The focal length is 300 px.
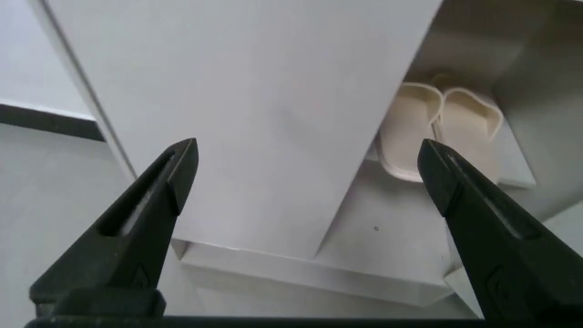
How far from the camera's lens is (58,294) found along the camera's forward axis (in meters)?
0.061

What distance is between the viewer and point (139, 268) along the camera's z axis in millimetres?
78

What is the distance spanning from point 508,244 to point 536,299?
0.044ft

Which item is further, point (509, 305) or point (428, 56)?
point (428, 56)

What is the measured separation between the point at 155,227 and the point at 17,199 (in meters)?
0.821

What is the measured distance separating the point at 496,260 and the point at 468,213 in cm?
1.7

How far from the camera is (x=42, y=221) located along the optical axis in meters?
0.642

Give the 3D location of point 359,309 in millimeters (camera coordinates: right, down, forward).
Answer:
(133, 277, 564)

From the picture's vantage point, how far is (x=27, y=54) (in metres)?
0.456

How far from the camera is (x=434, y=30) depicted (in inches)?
16.92

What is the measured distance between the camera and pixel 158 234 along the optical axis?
3.57 inches

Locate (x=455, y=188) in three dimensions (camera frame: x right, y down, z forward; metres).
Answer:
(0.055, 0.008, 0.099)

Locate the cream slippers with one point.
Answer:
(441,128)

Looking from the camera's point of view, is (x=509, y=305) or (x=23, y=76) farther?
(x=23, y=76)

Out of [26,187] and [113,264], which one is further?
[26,187]

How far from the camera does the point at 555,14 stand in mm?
379

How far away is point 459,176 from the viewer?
0.099m

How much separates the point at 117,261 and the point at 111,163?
738mm
